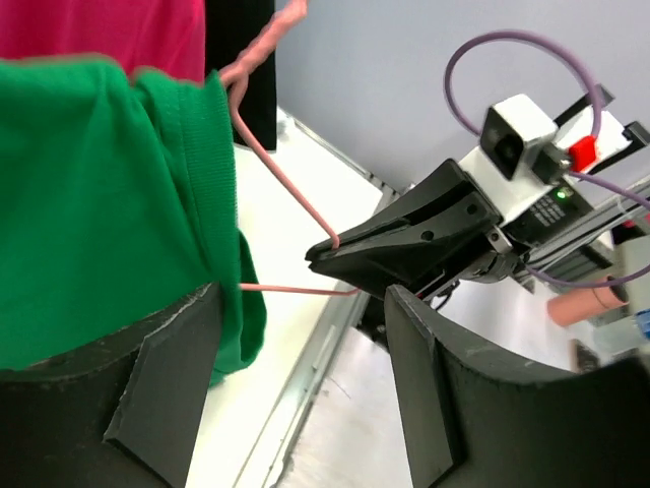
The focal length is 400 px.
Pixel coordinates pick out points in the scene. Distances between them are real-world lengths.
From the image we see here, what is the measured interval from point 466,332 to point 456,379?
2.6 centimetres

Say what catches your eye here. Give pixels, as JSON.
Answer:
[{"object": "t-shirt", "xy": [101, 203]}, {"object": "hanger", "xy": [279, 176]}]

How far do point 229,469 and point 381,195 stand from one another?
0.553 meters

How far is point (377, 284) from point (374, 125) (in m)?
0.571

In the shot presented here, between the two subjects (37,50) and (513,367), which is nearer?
(513,367)

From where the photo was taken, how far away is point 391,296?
0.450 feet

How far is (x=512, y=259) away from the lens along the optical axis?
0.328 meters

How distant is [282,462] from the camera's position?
1.485 ft

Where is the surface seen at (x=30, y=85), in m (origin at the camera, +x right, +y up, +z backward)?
(-0.090, 0.051, -0.124)

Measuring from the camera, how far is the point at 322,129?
0.838m

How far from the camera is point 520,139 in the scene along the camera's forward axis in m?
0.240

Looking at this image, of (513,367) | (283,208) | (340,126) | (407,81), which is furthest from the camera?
(340,126)

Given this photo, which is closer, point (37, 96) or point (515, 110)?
point (37, 96)

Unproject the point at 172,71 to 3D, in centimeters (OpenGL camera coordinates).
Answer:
(-11.9, 14.4, -32.4)

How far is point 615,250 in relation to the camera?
3.444ft

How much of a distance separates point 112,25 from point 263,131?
167mm

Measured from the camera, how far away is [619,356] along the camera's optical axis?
0.856m

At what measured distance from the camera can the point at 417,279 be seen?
0.286 m
